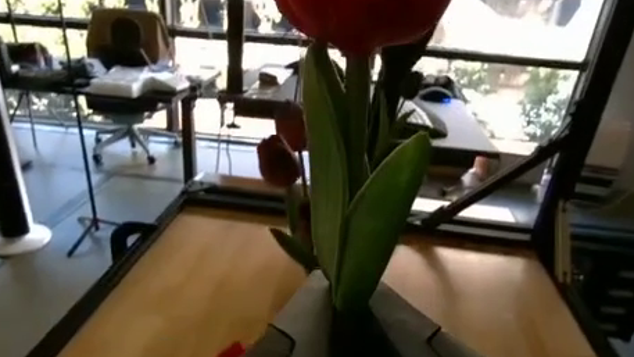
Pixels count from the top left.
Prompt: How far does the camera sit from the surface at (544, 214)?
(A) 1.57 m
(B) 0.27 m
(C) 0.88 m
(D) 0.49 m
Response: (C) 0.88 m

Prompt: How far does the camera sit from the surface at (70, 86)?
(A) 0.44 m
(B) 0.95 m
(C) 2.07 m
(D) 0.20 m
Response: (C) 2.07 m

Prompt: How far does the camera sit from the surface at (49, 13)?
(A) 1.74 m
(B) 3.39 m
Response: (B) 3.39 m

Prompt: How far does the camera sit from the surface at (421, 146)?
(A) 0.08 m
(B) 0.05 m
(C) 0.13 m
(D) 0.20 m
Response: (A) 0.08 m

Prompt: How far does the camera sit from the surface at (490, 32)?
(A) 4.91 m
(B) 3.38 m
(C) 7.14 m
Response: (B) 3.38 m

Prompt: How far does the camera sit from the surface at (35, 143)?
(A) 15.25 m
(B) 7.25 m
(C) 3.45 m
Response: (C) 3.45 m

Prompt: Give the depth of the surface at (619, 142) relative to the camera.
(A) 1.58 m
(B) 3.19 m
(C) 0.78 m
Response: (B) 3.19 m

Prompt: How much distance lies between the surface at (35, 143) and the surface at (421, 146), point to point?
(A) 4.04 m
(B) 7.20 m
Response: (A) 4.04 m

